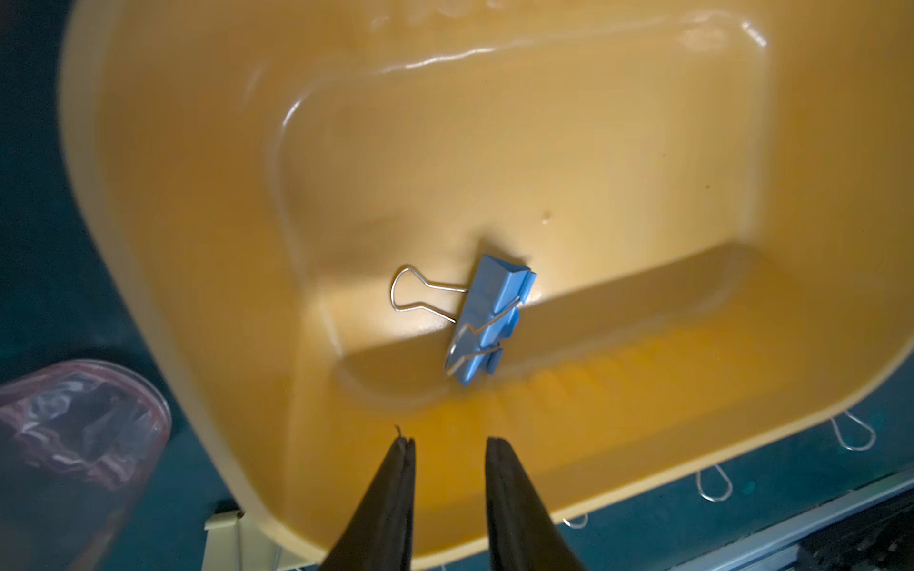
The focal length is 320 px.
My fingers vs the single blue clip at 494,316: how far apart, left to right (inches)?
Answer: right: 0.7 inches
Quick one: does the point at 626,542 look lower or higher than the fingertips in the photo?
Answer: lower
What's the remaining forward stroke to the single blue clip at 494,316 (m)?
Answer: approximately 0.054 meters
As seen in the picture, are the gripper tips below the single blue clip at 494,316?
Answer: yes
